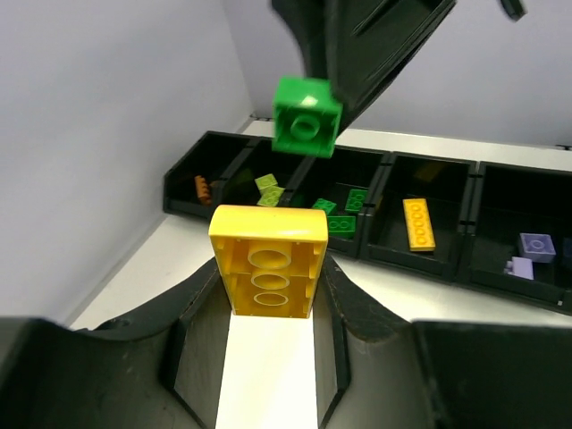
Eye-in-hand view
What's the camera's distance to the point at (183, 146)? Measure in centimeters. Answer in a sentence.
From the lens, the point at (183, 146) is about 69.8 cm away.
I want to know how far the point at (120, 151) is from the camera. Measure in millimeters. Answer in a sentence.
Along the camera's viewing axis, the point at (120, 151) is 575 mm out.
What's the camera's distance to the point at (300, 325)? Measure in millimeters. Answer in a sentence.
From the viewpoint of this photo, the point at (300, 325) is 450 mm away.
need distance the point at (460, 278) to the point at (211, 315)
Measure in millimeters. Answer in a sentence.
The segment joining the point at (460, 278) and the point at (211, 315) has a length of 391 mm.
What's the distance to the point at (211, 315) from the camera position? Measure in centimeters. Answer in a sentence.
From where the picture was taken, the point at (211, 315) is about 9.9 cm away.
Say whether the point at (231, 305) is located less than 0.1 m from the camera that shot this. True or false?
false
